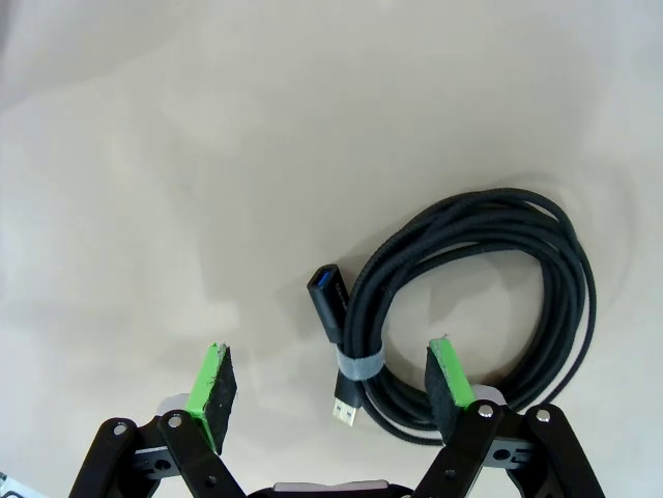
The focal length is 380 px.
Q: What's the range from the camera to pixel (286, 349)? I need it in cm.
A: 17.3 cm
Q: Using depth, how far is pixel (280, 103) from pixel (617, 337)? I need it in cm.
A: 22.7 cm
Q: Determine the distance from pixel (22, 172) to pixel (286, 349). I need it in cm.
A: 16.4 cm
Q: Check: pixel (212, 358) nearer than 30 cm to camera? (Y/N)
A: Y
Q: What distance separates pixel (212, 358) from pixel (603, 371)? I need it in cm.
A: 22.7 cm
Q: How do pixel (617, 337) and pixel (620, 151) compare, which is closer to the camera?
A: pixel (620, 151)
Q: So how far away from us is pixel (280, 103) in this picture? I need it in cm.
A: 13.7 cm
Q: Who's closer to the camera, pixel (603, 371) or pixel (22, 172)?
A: pixel (22, 172)
